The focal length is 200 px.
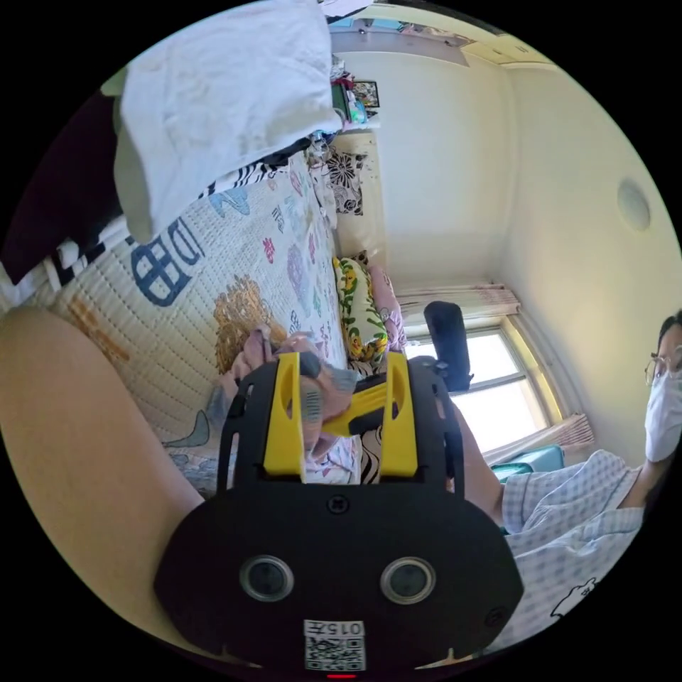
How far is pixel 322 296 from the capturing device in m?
0.790

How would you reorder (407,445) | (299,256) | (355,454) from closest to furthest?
(407,445), (299,256), (355,454)

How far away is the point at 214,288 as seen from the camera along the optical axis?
175mm

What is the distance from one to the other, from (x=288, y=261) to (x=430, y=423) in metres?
0.442

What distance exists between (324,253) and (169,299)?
109.2 cm

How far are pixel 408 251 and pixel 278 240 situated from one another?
7.592 feet

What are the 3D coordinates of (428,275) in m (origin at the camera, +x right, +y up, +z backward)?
(1.149, 1.001, -2.475)

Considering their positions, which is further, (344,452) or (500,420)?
(500,420)

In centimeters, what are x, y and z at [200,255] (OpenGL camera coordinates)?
(-14.0, 9.1, -15.2)

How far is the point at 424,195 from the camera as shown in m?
1.730

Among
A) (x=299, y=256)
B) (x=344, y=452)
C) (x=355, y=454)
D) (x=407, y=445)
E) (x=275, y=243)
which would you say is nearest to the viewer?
(x=407, y=445)

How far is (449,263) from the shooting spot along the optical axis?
2.347 m

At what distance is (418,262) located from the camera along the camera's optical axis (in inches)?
92.39

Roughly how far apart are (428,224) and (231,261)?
98.97 inches

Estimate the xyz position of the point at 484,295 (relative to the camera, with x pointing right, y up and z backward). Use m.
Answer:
(1.809, 0.690, -2.144)

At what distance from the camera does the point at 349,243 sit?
205.7cm

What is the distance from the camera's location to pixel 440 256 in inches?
89.39

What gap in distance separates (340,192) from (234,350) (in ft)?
6.139

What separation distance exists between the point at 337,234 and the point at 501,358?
2.396 m

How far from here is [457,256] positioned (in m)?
2.263

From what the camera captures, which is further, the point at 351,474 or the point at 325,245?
the point at 325,245

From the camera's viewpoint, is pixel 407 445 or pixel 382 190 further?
pixel 382 190

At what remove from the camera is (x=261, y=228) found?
0.290 m
